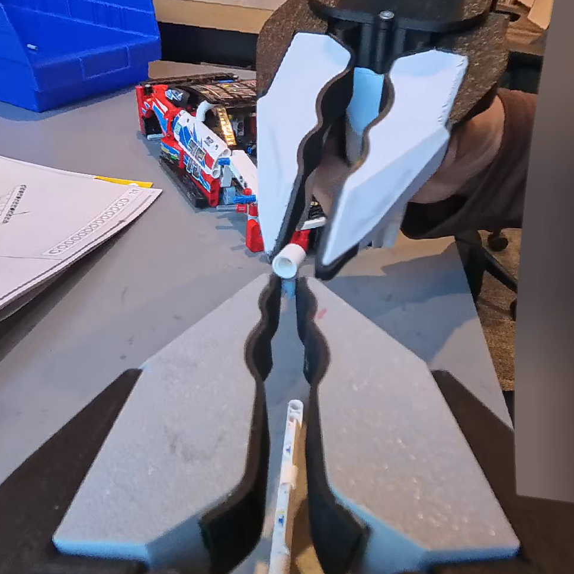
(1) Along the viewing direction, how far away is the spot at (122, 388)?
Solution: 0.089 metres.
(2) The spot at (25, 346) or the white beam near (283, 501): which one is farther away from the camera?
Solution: The spot at (25, 346).
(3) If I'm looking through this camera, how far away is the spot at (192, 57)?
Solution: 0.775 metres.
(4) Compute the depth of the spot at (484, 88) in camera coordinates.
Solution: 0.168 metres.
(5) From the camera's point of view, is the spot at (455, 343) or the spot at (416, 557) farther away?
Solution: The spot at (455, 343).
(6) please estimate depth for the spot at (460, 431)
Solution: 0.080 metres.
